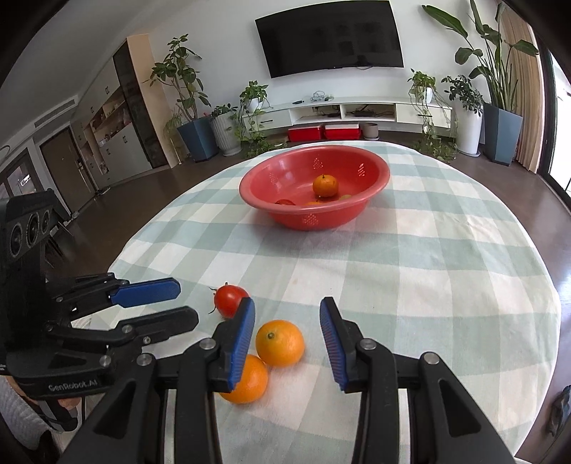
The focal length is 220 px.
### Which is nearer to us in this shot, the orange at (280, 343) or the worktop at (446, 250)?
the orange

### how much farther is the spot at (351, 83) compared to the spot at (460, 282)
146cm

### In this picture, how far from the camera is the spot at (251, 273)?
24cm

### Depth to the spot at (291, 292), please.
21cm

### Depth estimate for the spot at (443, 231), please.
21cm

